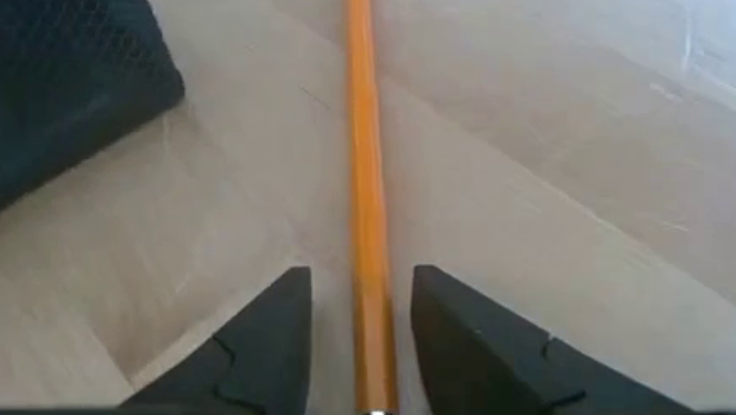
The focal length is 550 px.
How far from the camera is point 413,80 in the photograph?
142 mm

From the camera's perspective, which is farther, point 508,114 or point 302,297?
point 508,114

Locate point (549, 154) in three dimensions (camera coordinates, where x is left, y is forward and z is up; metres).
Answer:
(-0.041, 0.127, 0.012)

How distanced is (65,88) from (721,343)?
0.145m

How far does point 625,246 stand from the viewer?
0.377ft

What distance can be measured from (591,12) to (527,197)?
2.53 inches

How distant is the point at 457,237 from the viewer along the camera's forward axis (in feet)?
0.386

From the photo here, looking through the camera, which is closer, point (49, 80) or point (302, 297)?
point (302, 297)

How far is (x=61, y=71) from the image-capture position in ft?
0.397

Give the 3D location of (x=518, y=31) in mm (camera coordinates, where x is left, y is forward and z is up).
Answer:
(-40, 149, 47)

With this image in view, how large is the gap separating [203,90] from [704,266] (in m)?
0.121

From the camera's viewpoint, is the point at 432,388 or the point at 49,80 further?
the point at 49,80

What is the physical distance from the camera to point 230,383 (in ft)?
0.196

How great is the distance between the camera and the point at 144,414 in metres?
0.034

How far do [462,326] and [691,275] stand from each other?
0.060 meters

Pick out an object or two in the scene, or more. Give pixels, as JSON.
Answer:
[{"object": "orange pencil", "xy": [364, 148]}]

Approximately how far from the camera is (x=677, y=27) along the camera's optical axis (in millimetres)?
148

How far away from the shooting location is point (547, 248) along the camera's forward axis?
11.5 cm
